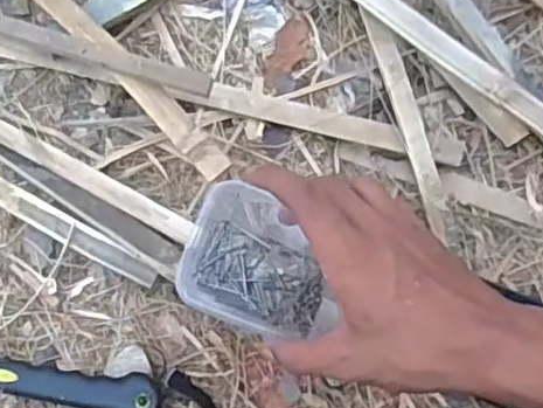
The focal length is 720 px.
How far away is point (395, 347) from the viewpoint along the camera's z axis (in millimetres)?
357

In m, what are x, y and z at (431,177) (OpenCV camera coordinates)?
(0.114, -0.019, 0.551)

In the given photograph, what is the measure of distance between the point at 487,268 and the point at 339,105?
6.45 inches

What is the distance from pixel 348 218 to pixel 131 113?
23.0 cm

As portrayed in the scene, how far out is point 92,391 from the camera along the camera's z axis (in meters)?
0.464

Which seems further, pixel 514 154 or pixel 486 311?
pixel 514 154

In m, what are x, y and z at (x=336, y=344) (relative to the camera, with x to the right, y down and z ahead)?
(0.032, 0.071, 0.374)

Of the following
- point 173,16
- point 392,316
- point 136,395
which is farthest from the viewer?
point 173,16

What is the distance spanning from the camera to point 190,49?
1.836 ft

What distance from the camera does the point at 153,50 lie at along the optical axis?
0.559 m

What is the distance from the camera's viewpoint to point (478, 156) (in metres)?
0.584

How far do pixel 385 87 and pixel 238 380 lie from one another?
9.54 inches

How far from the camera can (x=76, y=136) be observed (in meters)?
0.535

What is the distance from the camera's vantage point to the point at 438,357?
352mm

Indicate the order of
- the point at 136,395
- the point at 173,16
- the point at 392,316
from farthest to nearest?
the point at 173,16, the point at 136,395, the point at 392,316

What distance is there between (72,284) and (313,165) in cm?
20.2

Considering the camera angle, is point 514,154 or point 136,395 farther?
point 514,154

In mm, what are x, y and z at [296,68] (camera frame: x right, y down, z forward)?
(17, -105, 567)

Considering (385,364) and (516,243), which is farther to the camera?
(516,243)

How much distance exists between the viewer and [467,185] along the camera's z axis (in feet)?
1.898

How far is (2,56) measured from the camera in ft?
1.735

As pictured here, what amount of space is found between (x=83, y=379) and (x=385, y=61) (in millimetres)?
319

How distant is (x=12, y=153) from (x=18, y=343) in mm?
137
